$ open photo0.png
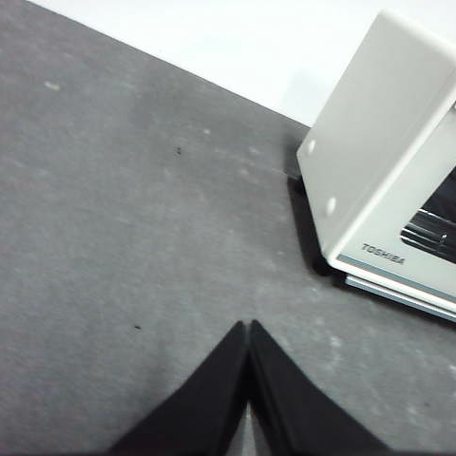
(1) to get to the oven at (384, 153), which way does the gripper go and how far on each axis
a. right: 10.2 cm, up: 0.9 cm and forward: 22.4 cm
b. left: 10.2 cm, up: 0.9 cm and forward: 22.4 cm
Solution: a
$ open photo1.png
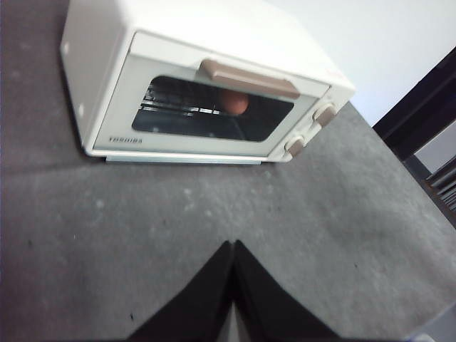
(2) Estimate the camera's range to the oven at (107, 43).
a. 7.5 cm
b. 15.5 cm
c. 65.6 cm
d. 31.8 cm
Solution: d
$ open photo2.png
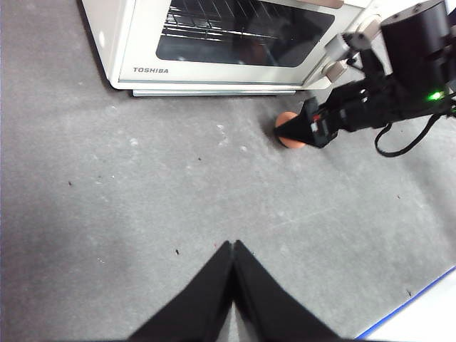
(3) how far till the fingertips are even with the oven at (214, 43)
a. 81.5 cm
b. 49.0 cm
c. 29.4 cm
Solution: c
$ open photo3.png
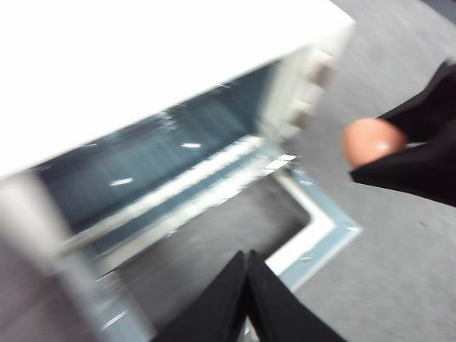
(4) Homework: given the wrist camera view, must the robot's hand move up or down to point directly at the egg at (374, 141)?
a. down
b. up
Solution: b
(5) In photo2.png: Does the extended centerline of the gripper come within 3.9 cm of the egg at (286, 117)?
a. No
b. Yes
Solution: a
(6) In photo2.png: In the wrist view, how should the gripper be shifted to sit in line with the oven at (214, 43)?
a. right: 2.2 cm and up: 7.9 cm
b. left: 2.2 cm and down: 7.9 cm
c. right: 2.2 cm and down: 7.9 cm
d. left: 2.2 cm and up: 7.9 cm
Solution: d
